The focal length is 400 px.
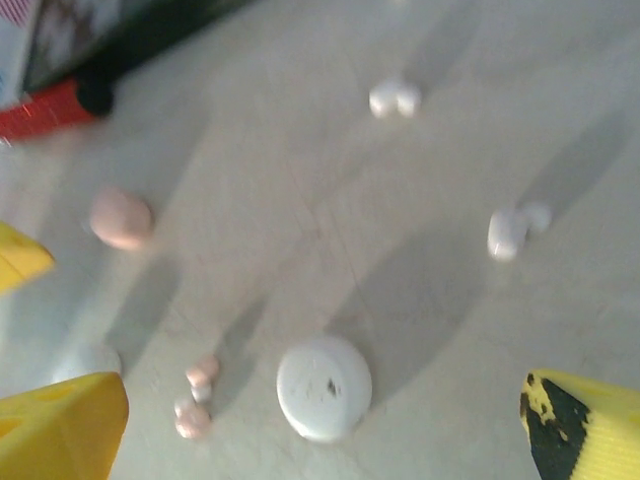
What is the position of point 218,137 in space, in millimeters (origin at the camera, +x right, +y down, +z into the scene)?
(-76, -77, 299)

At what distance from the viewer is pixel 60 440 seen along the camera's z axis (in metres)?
0.071

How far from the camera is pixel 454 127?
202 millimetres

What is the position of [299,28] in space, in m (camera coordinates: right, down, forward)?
(-0.014, -0.148, 0.279)

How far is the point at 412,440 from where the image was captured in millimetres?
178

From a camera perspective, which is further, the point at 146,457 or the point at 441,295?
the point at 146,457

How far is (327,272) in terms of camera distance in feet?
0.728

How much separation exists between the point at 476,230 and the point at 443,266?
2.2cm

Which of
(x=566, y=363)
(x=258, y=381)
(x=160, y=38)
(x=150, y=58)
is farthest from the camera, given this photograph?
(x=150, y=58)

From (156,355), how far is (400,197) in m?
0.202

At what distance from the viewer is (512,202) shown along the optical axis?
179mm

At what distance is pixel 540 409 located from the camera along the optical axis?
8.6 centimetres

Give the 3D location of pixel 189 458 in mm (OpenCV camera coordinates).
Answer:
(-81, 135, 243)

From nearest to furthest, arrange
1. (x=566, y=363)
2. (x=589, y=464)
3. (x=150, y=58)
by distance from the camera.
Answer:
(x=589, y=464), (x=566, y=363), (x=150, y=58)

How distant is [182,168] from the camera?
0.313 metres

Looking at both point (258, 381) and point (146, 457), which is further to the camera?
point (146, 457)

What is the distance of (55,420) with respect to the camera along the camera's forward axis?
0.229 feet

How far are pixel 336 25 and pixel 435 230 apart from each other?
15.8 cm

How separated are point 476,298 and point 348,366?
0.066 m

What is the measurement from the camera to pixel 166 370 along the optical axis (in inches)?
10.68

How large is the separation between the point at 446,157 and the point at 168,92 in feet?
0.863

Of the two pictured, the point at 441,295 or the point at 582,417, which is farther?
the point at 441,295

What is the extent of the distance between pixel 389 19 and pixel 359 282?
15.9 cm
